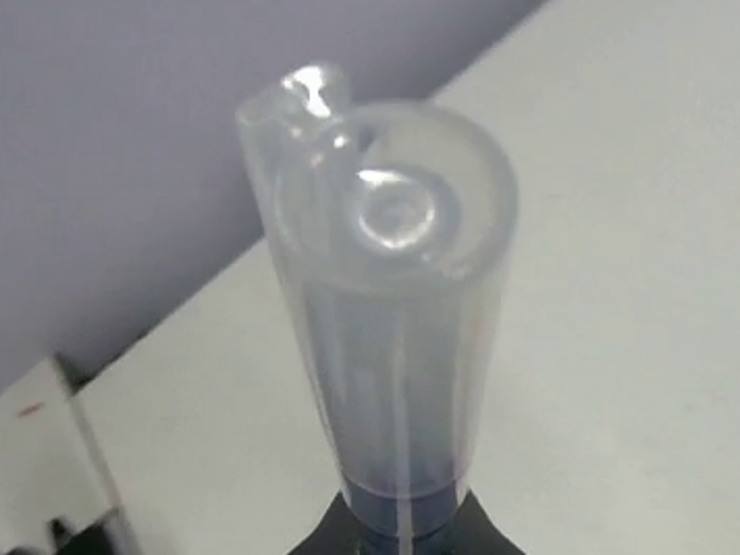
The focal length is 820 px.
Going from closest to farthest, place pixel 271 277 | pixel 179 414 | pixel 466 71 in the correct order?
pixel 179 414 < pixel 271 277 < pixel 466 71

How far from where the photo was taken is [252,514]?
1.770 ft

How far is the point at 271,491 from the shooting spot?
54.4 cm

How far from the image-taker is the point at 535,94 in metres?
0.668

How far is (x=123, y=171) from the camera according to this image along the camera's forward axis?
0.672 m

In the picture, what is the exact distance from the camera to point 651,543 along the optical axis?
414 mm

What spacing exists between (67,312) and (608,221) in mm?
451

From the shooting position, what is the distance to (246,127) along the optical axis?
2.245 feet

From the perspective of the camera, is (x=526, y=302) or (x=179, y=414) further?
(x=179, y=414)

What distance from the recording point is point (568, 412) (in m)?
0.483

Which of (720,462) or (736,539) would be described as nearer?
(736,539)

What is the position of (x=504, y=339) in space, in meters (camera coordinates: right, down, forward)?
(0.089, 0.041, 0.537)

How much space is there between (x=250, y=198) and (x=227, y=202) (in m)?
0.022

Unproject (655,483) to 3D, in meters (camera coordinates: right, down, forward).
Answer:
(0.158, 0.113, 0.434)

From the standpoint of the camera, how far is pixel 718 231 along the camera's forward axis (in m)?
0.514

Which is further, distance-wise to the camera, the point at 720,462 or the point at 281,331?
the point at 281,331

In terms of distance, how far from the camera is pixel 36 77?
1.993ft

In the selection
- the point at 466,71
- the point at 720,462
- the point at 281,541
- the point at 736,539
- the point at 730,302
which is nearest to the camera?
the point at 736,539

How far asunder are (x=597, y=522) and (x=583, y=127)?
31.2 cm

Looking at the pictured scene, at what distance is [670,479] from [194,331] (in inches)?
15.67

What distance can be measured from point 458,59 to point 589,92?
6.59 inches

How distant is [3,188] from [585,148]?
0.433 meters

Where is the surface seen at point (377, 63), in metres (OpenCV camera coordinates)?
(0.007, -0.184, 0.733)
